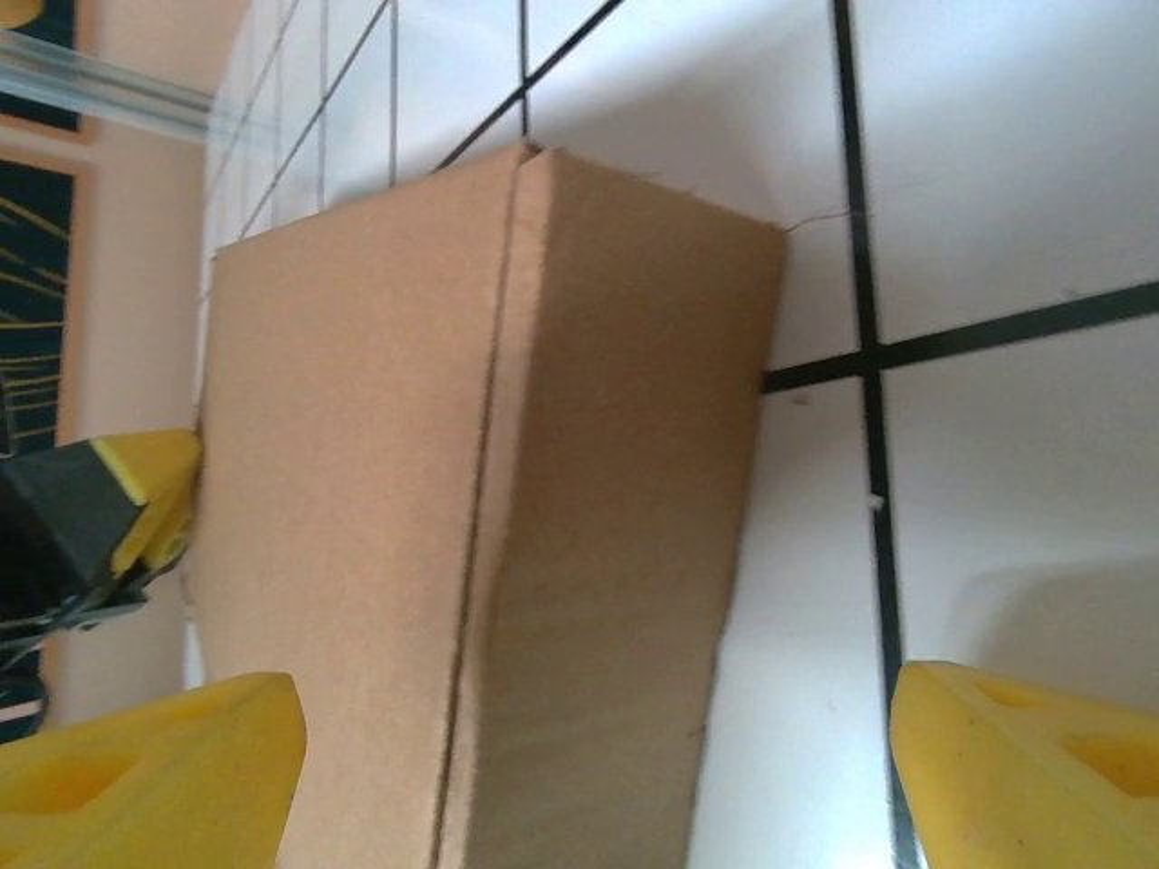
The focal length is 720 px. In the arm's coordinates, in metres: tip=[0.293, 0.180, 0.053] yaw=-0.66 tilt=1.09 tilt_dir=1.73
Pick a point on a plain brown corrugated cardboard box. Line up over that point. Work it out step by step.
Plain brown corrugated cardboard box: pixel (484, 381)
Going straight down, the gripper lands at: (806, 674)
Offset right in the picture ≈ -0.014 m
Offset up in the picture ≈ 0.045 m
Picture right, in the arm's axes = (cos(yaw), sin(yaw)) = (cos(-0.66), sin(-0.66)) = (0.790, -0.613)
Picture up, in the arm's axes = (-sin(yaw), cos(yaw)) = (0.613, 0.790)
Move = offset right × picture right + offset up × picture up = -0.014 × (0.790, -0.613) + 0.045 × (0.613, 0.790) = (0.017, 0.044) m
Target = tip + move = (0.293, 0.180) + (0.017, 0.044) = (0.310, 0.224) m
Length of the move = √(0.017² + 0.044²) = 0.047 m
Lined up already (within 0.02 m)? 0.047 ≥ 0.02, so no
